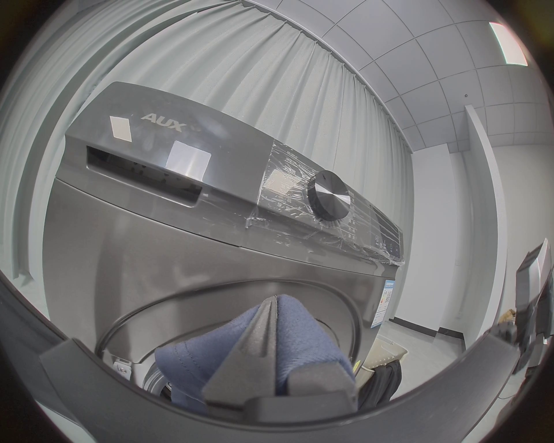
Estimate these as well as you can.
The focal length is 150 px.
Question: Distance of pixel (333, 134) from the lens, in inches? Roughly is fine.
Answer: I'd estimate 40in.

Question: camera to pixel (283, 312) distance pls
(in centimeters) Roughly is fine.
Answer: It's 7cm away.

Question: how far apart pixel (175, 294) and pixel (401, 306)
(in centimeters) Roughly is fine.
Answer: About 274cm, straight-line.

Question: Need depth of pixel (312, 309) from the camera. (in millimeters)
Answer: Around 179mm.

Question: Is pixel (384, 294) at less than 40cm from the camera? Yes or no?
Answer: Yes.

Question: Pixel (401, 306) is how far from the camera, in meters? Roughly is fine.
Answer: Looks like 1.61m.

